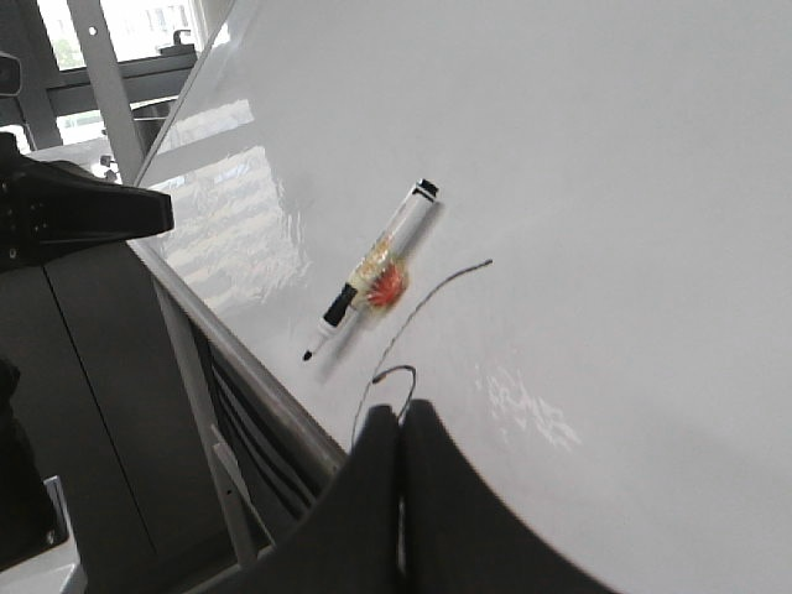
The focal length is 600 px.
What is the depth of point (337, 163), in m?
0.490
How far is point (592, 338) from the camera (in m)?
0.281
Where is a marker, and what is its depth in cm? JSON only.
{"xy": [389, 246], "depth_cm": 37.7}
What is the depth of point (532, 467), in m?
0.280
